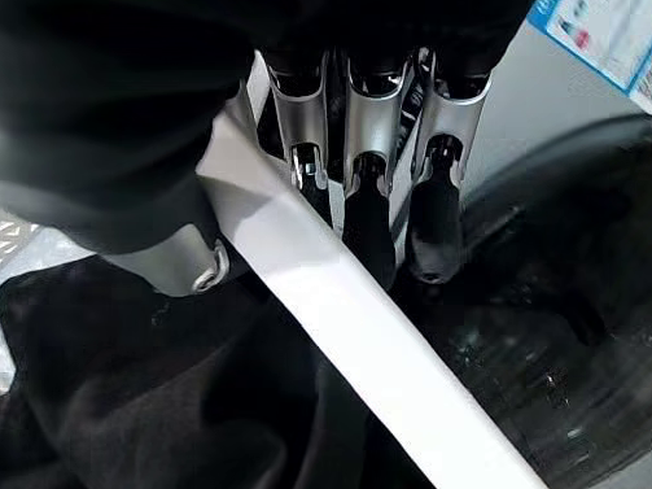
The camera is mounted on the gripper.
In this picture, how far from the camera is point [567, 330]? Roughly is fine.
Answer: Depth: 35cm.
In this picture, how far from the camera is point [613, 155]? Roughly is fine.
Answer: Depth: 27cm.
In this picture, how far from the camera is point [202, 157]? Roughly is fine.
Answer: Depth: 8cm.
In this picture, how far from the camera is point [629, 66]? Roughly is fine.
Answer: Depth: 27cm.
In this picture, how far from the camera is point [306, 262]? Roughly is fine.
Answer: Depth: 8cm.
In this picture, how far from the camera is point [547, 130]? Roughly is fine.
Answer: Depth: 28cm.
